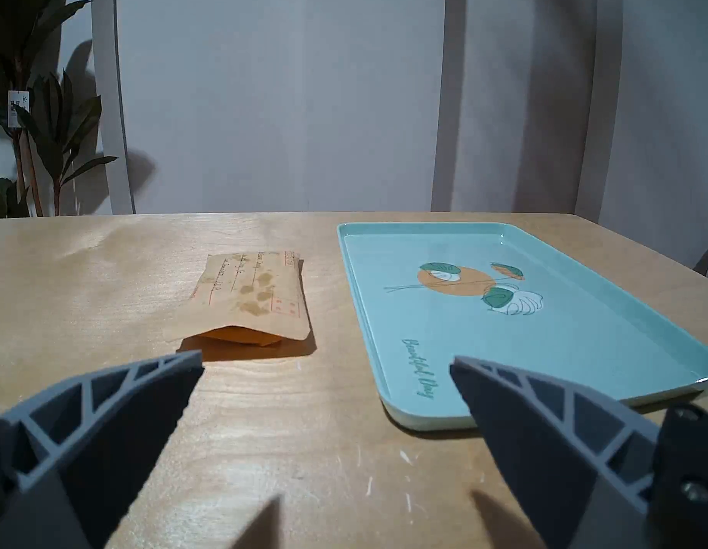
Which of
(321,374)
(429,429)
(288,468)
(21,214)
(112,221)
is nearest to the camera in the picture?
(288,468)

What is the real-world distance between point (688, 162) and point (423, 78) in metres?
1.430

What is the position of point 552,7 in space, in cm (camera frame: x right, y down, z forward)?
(91.4, -118.5, 148.3)

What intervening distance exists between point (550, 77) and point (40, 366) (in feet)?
6.622

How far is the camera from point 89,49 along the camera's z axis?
1138mm

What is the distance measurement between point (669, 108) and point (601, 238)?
5.453 feet

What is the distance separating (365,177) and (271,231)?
41.37 inches

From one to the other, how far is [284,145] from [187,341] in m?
1.431

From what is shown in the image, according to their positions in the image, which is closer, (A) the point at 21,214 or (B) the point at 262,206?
(A) the point at 21,214

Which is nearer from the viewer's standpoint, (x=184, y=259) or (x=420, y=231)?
(x=184, y=259)

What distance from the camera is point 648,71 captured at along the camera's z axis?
1439 mm

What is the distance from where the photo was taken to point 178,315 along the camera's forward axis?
247 mm

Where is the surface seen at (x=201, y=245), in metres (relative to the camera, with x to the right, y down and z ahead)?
(-0.183, -0.034, 0.437)

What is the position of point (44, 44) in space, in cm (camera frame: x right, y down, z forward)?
(-115.2, -85.6, 109.6)

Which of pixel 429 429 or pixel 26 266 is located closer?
pixel 429 429

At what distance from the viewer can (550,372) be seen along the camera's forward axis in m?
0.234

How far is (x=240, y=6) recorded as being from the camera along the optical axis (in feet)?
4.338

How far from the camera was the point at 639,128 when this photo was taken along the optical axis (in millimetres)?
1530

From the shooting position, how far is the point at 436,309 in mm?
304

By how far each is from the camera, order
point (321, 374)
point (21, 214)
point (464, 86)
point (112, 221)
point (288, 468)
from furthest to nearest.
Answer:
point (464, 86) → point (21, 214) → point (112, 221) → point (321, 374) → point (288, 468)

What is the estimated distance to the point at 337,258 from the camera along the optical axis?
1.337ft

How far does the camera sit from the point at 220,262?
1.094 feet

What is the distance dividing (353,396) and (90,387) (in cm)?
15.9
